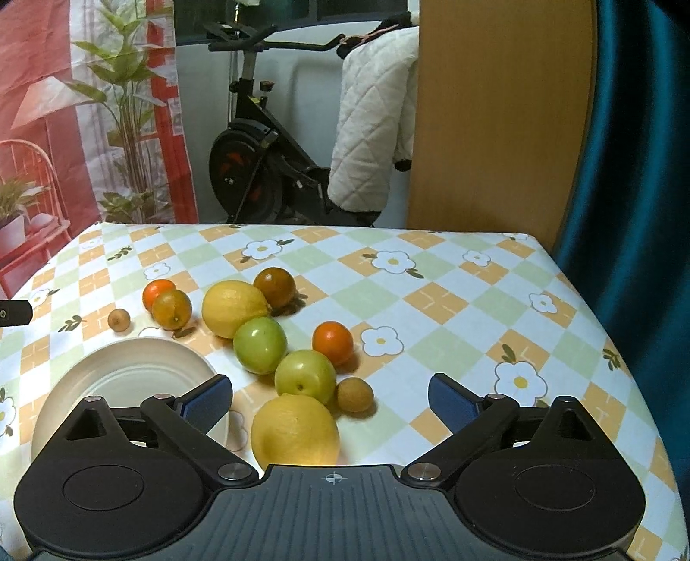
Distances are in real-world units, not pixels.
dist the point at (403, 319) to the point at (300, 295)? 11.5cm.
dist the point at (563, 143) to the point at (188, 199)? 119.2cm.
dist the point at (221, 458) to the point at (552, 121)? 58.7cm.
If you measured from the camera, would the point at (552, 121) or the point at (188, 199) be closer? The point at (552, 121).
